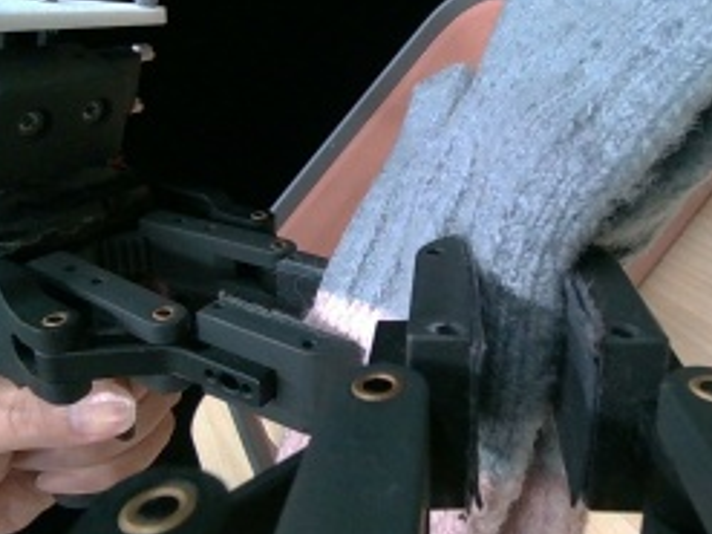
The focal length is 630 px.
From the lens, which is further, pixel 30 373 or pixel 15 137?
pixel 15 137

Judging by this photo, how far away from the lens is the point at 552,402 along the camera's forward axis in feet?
0.297

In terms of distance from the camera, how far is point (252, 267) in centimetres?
18.7

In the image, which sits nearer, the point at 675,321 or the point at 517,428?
the point at 517,428

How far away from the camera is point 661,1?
82 millimetres

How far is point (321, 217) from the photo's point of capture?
40.7 cm

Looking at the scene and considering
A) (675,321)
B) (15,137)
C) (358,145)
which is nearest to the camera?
(15,137)

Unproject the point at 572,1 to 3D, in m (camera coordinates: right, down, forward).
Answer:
(0.038, -0.046, 0.103)

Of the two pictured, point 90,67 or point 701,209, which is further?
point 701,209

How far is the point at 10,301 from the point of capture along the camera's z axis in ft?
0.503

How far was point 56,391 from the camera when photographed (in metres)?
0.151

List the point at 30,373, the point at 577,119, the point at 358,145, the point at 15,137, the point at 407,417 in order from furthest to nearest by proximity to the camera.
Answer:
1. the point at 358,145
2. the point at 15,137
3. the point at 30,373
4. the point at 577,119
5. the point at 407,417

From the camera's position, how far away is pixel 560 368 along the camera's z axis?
3.48 inches

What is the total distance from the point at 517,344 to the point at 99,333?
0.103 m

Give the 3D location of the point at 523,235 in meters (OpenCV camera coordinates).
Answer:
(0.024, -0.005, 0.089)

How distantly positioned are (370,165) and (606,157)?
0.326m

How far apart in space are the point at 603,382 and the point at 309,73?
39.14 inches

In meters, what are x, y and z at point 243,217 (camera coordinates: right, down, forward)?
(-0.034, -0.015, 0.200)

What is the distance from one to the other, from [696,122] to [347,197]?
0.328m

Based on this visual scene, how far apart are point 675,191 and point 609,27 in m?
0.027

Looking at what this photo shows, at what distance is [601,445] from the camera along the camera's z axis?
0.072 m

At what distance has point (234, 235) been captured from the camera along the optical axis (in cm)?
18.9
